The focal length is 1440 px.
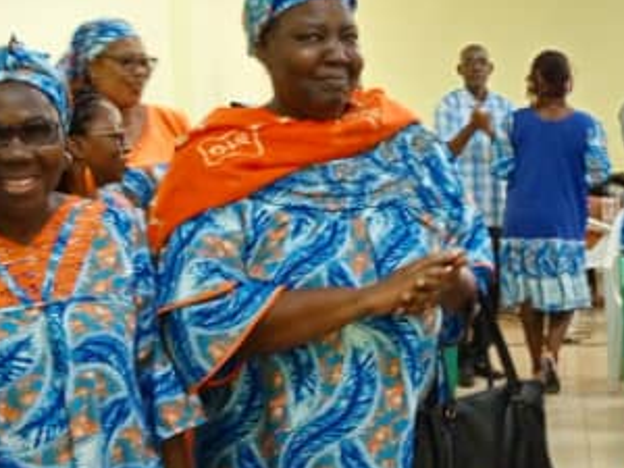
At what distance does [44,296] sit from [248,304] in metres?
0.31

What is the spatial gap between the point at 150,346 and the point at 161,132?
194 centimetres

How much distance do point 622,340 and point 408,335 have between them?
4548mm

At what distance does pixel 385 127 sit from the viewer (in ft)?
7.80

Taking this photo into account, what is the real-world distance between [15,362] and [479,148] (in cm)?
548

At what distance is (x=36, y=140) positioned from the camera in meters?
2.16

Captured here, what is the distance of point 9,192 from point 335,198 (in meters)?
0.52

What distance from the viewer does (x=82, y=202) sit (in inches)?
89.4

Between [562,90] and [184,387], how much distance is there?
4.88 m

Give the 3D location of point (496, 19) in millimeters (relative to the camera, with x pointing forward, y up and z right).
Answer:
(10316, 1541, 1331)

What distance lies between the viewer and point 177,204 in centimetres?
234

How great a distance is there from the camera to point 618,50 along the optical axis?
33.4ft

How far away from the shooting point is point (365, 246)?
2.32 m

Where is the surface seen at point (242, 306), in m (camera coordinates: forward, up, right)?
(2.21, -0.11, -0.11)

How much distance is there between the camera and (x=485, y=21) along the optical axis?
10.3 metres

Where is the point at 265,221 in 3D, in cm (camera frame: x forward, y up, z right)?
(231, 2, -7)

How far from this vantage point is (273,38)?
2341 mm

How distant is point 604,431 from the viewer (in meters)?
6.27
